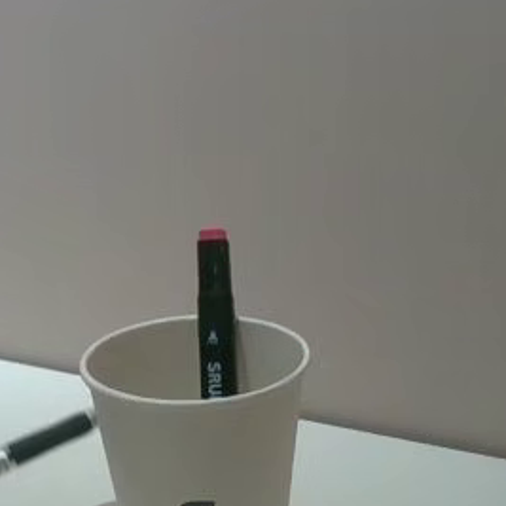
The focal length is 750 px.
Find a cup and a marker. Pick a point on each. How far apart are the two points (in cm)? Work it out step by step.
Cup: pixel (177, 448), depth ≈ 26.1 cm
Marker: pixel (215, 300), depth ≈ 31.4 cm
Gap across the image ≈ 5.7 cm
Depth gap = 31.4 - 26.1 = 5.3 cm
Distance = √(gap across the image² + depth gap²) = √(5.7² + 5.3²) = 7.8 cm
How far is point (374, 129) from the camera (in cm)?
40.0
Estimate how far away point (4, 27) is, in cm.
45.7
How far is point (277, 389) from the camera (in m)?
0.265
